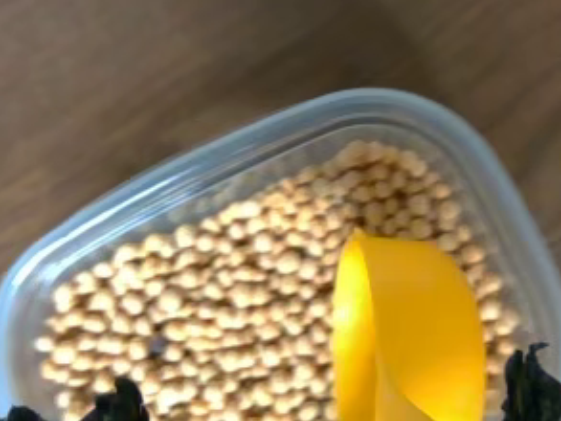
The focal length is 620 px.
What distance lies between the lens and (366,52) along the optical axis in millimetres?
248

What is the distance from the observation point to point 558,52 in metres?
0.237

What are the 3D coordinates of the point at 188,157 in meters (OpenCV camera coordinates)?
(-0.026, -0.015, 0.182)

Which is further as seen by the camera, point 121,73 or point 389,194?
point 121,73

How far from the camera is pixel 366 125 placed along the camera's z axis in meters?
0.179

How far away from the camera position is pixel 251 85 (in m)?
0.254

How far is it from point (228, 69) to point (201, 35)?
1.9cm

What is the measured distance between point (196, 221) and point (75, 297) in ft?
0.145

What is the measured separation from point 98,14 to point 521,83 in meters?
0.176

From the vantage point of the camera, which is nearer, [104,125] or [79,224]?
[79,224]

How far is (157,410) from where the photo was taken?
0.194 metres

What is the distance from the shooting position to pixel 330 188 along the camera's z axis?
19.5 centimetres

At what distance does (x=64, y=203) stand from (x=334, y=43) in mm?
129

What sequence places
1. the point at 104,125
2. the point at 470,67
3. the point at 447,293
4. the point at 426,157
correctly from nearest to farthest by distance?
the point at 447,293, the point at 426,157, the point at 470,67, the point at 104,125

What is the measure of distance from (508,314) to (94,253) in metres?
0.125

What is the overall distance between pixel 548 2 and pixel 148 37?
162 mm

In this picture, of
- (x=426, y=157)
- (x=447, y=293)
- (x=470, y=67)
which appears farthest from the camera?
(x=470, y=67)

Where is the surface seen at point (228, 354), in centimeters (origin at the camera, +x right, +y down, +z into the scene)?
(-1.6, 4.6, 19.7)

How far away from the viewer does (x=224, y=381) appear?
0.196 metres

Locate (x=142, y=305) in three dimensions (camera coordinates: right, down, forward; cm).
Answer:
(-4.3, 3.0, 19.8)

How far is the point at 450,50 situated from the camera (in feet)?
0.797

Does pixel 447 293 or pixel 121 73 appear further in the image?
pixel 121 73

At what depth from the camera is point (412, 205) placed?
193 millimetres
